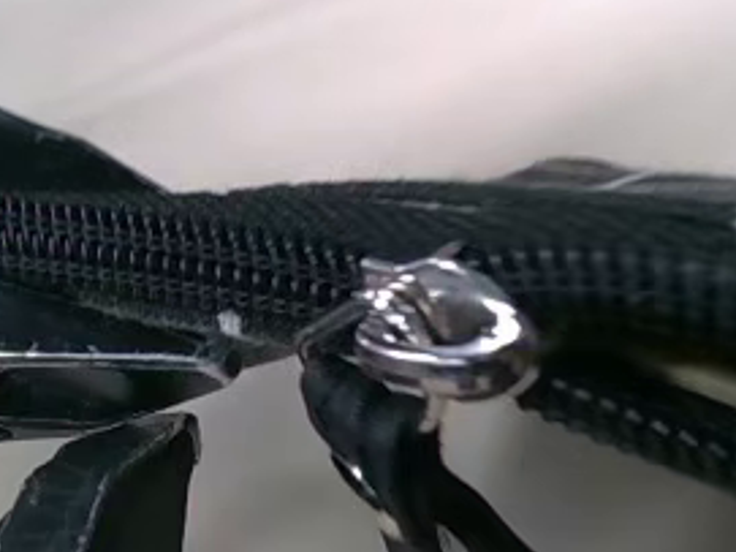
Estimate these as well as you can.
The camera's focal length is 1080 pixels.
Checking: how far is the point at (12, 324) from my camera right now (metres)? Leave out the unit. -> 0.102
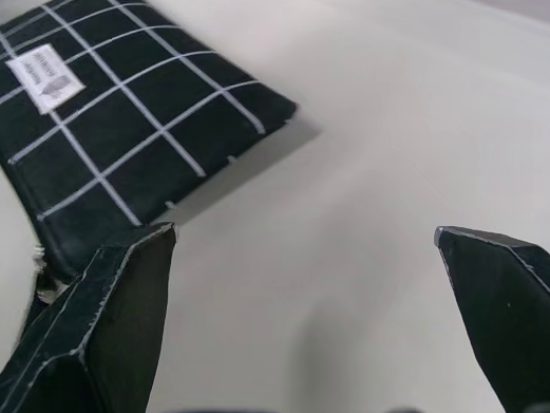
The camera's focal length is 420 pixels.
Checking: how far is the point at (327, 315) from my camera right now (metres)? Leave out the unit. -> 0.162
